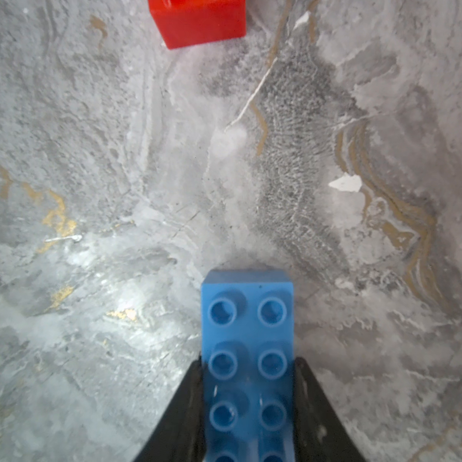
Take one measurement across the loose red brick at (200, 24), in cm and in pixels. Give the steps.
Actual span ≈ 3.2 cm
Opposite edges: (156, 24), (245, 24)
Apparent span = 245 - 156 = 89 px
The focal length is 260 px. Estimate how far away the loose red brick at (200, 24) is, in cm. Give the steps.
Distance from the camera = focal length · actual span / apparent span = 260 · 3.2 / 89 = 9.3 cm
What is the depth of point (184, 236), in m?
0.11
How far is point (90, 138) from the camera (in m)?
0.11
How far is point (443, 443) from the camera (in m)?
0.11
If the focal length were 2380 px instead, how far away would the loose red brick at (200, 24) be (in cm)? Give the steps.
Distance from the camera = focal length · actual span / apparent span = 2380 · 3.2 / 89 = 85.6 cm
